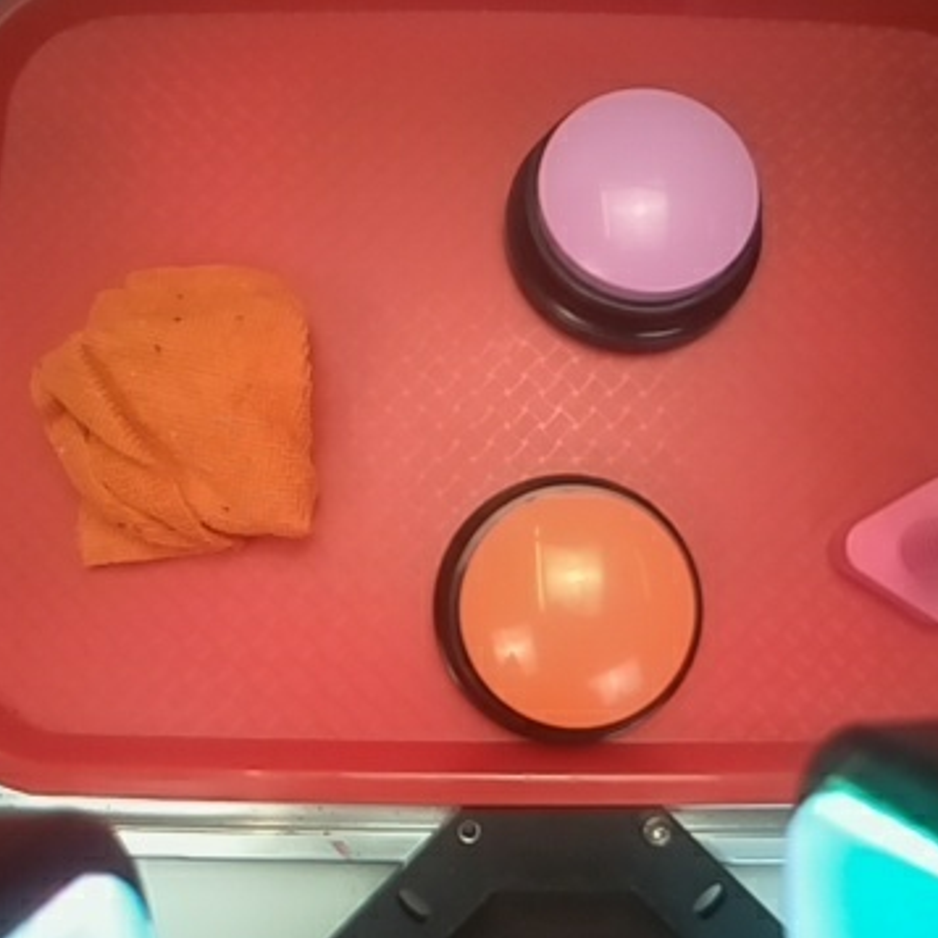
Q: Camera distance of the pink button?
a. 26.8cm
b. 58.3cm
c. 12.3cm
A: a
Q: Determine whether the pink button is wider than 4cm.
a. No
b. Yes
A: b
